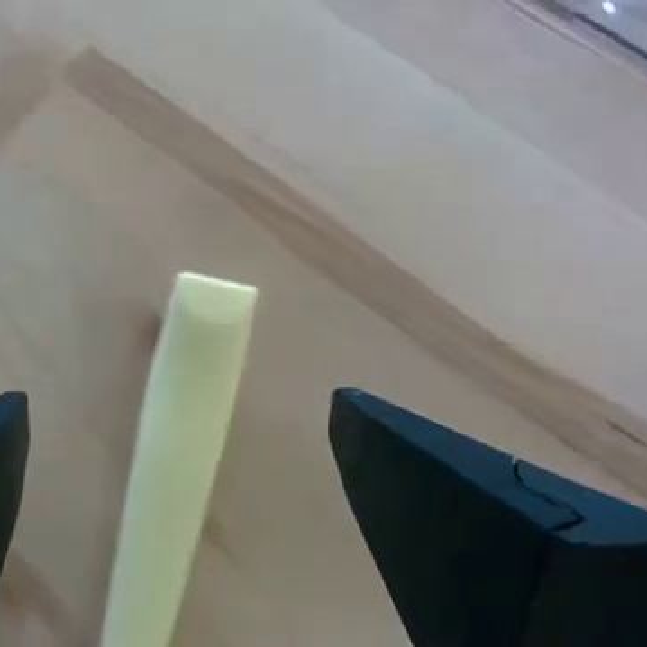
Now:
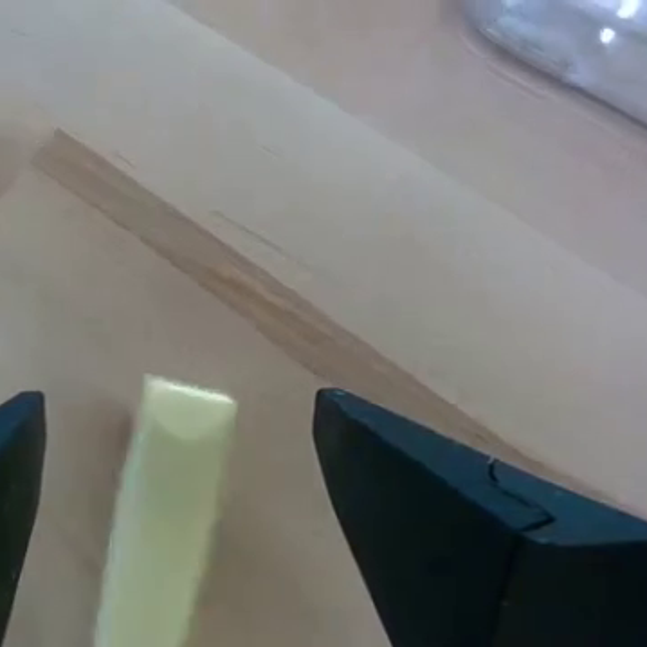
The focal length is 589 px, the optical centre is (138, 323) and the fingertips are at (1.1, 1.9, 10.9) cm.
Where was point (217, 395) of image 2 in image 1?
[240, 285]
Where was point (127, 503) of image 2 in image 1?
[158, 386]
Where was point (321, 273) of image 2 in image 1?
[344, 192]
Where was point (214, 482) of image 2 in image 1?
[236, 369]
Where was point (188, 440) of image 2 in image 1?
[216, 328]
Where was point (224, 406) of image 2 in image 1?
[247, 295]
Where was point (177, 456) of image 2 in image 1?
[203, 341]
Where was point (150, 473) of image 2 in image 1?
[175, 361]
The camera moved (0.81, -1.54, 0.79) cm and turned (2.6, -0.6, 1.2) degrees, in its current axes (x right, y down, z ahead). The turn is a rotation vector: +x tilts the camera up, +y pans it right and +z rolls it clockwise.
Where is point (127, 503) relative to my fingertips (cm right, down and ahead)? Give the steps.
Same point in image 1: (158, 386)
Lens distortion: small
With the camera's turn undone = (158, 386) rotated by (-2.6, 0.6, -1.2) degrees = (166, 413)
Parallax in y = 413 - 503 = -90 px
Pixels from centre = 413 - 323 = 90 px
Depth = (focal length × move down - pixels from centre × move ahead) / parallax = (589 × (-1.54) - 90 × 0.79) / (-90) = (-907.06 - 71.1) / (-90) = -978.16 / (-90) = 10.9 cm
Right of the camera = (x - centre x) × depth / focal length = (127 - 138) × 10.9 / 589 = -0.2 cm
Down from the camera = (y - centre y) × depth / focal length = (503 - 323) × 10.9 / 589 = 3.3 cm
Offset = (right, down, depth) - fingertips = (-0.2, 3.3, 10.9) - (1.1, 1.9, 10.9) = (-1.3, 1.4, 0.0) cm
Between the fingers? maybe
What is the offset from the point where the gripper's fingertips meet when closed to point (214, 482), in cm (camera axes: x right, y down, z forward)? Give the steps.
Same point in image 1: (236, 369)
Lens distortion: small
With the camera's turn undone = (236, 369) rotated by (-2.6, 0.6, -1.2) degrees = (244, 394)
Parallax in y = 394 - 482 = -88 px
Pixels from centre = 394 - 323 = 71 px
Depth = (focal length × move down - pixels from centre × move ahead) / parallax = (589 × (-1.54) - 71 × 0.79) / (-88) = (-907.06 - 56.09) / (-88) = -963.15 / (-88) = 10.9 cm
Right of the camera = (x - centre x) × depth / focal length = (214 - 138) × 10.9 / 589 = 1.4 cm
Down from the camera = (y - centre y) × depth / focal length = (482 - 323) × 10.9 / 589 = 2.9 cm
Offset = (right, down, depth) - fingertips = (1.4, 2.9, 10.9) - (1.1, 1.9, 10.9) = (0.3, 1.0, 0.0) cm
Between the fingers? maybe
